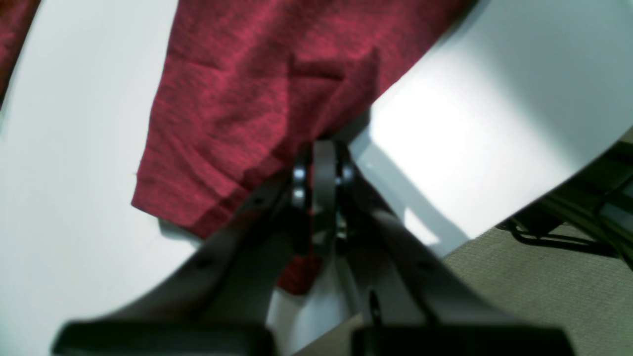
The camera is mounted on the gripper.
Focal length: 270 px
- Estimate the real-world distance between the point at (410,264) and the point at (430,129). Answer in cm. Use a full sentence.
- Going straight from the point at (410,264) to the point at (430,129) covers 8.0 cm.
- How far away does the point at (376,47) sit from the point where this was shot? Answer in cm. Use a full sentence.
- The distance between the lens and the point at (376,47) is 12.1 cm.
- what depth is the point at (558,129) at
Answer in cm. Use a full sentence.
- In this image, the depth of the point at (558,129) is roughly 11.3 cm.
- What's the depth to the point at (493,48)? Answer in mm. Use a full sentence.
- The distance between the lens and the point at (493,48) is 110 mm.
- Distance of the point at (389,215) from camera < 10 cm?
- yes
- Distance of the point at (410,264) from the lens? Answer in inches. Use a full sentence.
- The point at (410,264) sits 2.5 in from the camera.
